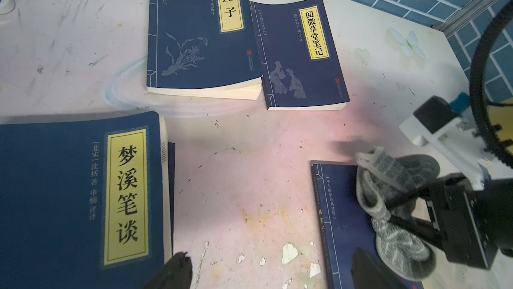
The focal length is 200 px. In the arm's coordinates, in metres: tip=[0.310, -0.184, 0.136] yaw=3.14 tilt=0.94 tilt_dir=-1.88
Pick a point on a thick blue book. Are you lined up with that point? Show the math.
Thick blue book: at (69, 196)
Where the gripper would land if lowered straight down: (224, 243)
Offset right in the image ≈ -0.120 m
Offset up in the image ≈ 0.032 m
Image right, in the arm's axes = (cos(yaw), sin(yaw)) = (cos(3.14), sin(3.14)) = (-1.000, 0.002)
Image up, in the arm's axes = (-sin(yaw), cos(yaw)) = (-0.002, -1.000)
Move = offset right × image right + offset up × image up = -0.120 × (-1.000, 0.002) + 0.032 × (-0.002, -1.000) = (0.120, -0.032) m
New position = tip + move = (0.310, -0.184) + (0.120, -0.032) = (0.430, -0.216) m
Length of the move = √(0.120² + (-0.032)²) = 0.124 m
Lined up (within 0.02 m)? 0.124 ≥ 0.02, so no
